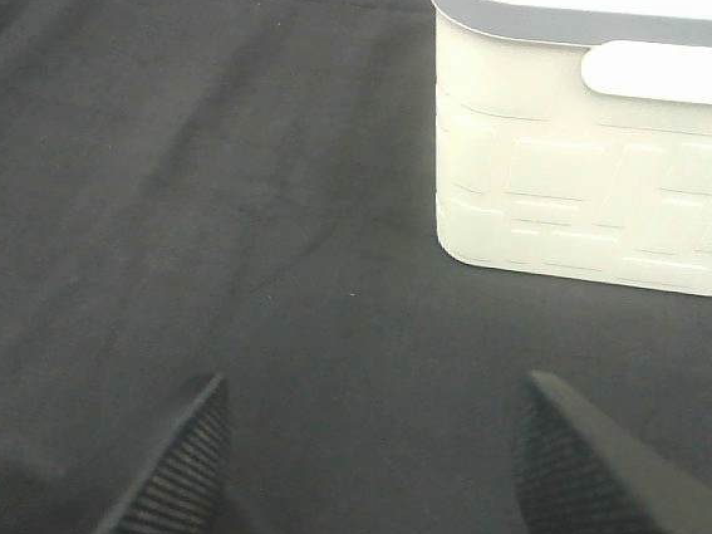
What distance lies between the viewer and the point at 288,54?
62.8 cm

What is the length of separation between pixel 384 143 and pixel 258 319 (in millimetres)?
202

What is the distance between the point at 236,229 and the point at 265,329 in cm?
9.6

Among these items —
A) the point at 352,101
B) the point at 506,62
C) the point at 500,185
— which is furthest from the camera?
the point at 352,101

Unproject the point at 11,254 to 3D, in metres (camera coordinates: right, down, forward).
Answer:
(-0.256, -0.010, 0.478)

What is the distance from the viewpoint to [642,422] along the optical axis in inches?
14.96

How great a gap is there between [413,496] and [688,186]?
0.234 metres

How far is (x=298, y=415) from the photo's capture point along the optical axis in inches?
15.37

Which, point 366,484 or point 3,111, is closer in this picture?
point 366,484

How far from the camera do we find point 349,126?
55.8 cm

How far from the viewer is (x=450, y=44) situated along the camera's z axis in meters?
0.315

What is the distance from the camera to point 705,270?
410 mm

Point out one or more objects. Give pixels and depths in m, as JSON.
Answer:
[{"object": "white bin", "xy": [571, 189], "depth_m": 0.372}]

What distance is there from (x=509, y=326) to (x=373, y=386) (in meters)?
0.103

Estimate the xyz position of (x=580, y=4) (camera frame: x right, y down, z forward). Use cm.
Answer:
(10.1, -11.8, 28.1)

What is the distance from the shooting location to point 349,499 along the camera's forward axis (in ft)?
1.173

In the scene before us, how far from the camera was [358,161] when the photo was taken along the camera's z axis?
1.738 feet

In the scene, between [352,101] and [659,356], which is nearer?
[659,356]
